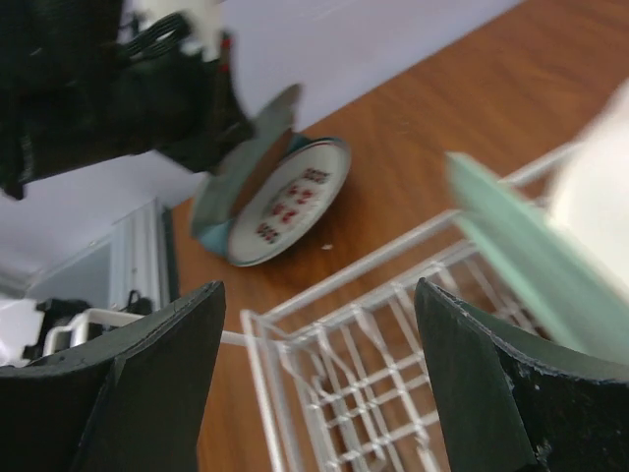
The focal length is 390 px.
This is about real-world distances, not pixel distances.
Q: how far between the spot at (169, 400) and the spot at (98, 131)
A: The distance is about 0.165 m.
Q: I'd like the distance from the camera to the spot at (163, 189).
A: That's 0.661 m.
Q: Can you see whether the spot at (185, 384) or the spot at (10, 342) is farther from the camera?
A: My answer is the spot at (10, 342).
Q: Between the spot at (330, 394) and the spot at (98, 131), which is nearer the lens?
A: The spot at (98, 131) is closer.
